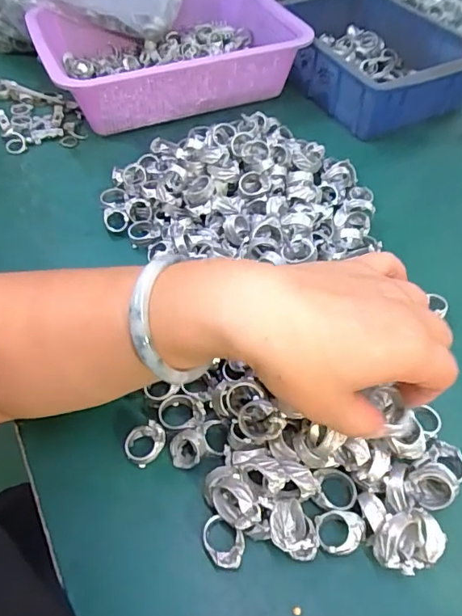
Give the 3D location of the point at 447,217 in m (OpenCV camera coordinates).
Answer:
(0.211, -0.089, 0.455)

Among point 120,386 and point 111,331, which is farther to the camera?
point 120,386

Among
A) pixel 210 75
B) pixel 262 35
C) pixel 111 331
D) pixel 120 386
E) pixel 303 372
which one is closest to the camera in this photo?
pixel 303 372

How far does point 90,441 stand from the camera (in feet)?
1.047

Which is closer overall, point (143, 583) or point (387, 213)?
point (143, 583)

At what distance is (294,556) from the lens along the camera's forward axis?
0.904 ft

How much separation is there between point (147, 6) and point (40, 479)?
0.500m

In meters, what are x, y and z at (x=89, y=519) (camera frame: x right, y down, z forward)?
(-0.087, 0.130, 0.290)

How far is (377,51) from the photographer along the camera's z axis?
61.9cm

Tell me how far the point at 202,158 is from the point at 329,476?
293mm

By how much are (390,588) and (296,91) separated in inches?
22.07

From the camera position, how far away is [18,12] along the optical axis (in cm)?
56.8

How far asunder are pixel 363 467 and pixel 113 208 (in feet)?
1.026

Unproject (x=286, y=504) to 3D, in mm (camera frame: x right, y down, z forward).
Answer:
(32, 112, 272)

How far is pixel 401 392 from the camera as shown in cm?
26.2

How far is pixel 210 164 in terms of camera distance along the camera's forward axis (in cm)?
42.6

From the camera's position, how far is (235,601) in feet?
0.874

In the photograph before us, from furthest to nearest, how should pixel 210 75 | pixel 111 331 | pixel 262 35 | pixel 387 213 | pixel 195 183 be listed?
1. pixel 262 35
2. pixel 210 75
3. pixel 387 213
4. pixel 195 183
5. pixel 111 331

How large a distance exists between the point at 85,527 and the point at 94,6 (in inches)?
20.65

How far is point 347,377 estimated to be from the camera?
0.670 ft

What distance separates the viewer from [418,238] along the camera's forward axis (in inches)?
17.34

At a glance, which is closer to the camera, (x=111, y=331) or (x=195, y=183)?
(x=111, y=331)

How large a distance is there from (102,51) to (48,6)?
0.077 meters
